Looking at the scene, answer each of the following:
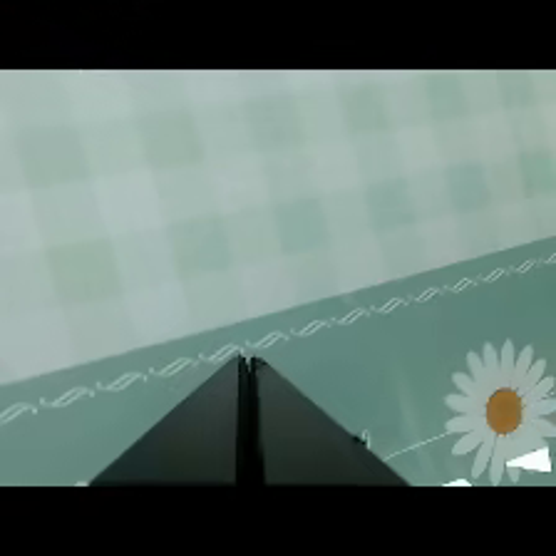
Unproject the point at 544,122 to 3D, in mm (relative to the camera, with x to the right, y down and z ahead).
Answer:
(248, -143, 517)

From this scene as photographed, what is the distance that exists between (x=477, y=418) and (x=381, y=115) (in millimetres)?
251

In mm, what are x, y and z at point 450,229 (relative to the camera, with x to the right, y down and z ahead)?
(152, -46, 474)

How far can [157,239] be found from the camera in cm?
39.1

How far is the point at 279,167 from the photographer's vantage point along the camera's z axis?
1.393ft

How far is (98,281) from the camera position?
0.38 m

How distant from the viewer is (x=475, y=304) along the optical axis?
47.9 centimetres

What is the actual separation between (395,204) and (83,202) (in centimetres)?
23.1

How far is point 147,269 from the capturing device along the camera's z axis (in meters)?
0.39

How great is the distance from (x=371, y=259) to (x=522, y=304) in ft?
0.49

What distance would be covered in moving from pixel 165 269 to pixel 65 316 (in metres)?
0.07

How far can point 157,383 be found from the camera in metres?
0.39

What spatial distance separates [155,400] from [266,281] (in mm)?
110

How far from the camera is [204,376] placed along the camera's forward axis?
0.40 meters

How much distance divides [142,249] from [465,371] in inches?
10.64

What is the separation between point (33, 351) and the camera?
36.1cm

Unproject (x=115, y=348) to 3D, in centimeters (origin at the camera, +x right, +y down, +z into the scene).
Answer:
(-9.1, 3.9, 37.8)

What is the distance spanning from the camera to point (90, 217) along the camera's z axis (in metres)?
0.38
